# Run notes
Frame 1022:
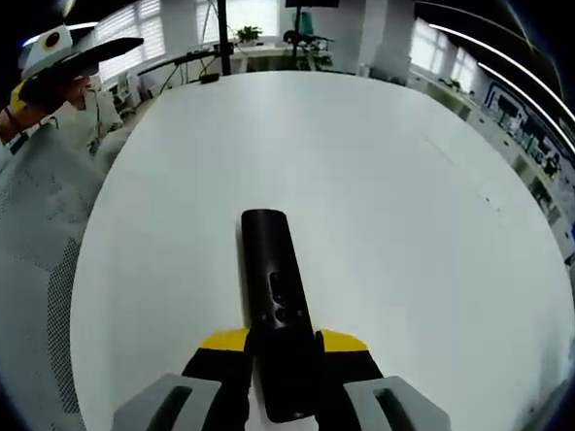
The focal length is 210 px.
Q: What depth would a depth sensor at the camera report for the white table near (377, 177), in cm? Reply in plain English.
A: I'd say 22.5 cm.
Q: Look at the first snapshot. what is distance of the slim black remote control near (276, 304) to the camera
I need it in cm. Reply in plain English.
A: I'd estimate 11.3 cm.
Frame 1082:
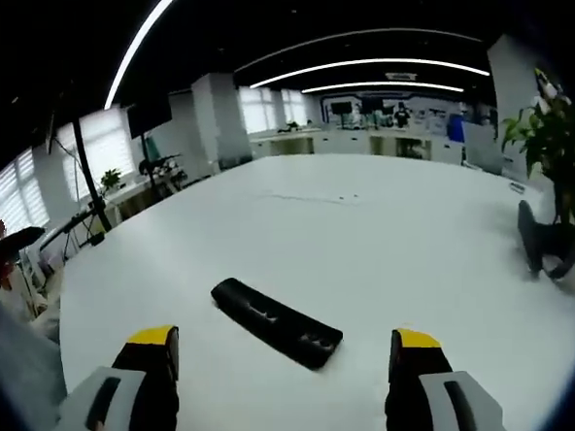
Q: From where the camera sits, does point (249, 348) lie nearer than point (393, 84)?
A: yep
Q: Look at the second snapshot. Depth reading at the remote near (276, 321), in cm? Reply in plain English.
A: 16.6 cm, roughly.
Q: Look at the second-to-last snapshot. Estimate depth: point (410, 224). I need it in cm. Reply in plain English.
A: 18.3 cm, roughly.
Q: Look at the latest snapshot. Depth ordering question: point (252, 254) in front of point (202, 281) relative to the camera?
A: nope
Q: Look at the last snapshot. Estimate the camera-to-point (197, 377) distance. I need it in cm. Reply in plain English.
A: Estimated at 12.7 cm.
